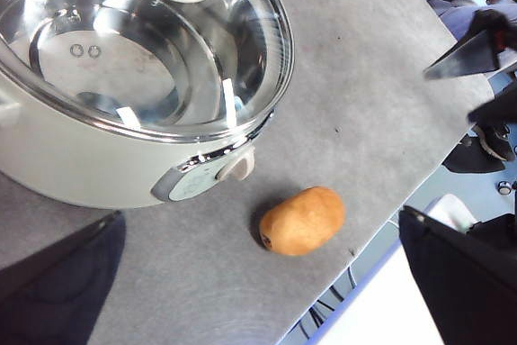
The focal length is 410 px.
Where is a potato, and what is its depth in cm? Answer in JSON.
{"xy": [298, 224], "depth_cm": 39.4}
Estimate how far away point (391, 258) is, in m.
0.49
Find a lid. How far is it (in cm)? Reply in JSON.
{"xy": [147, 30], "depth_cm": 40.3}
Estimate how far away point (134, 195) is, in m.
0.30
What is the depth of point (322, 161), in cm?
50.6
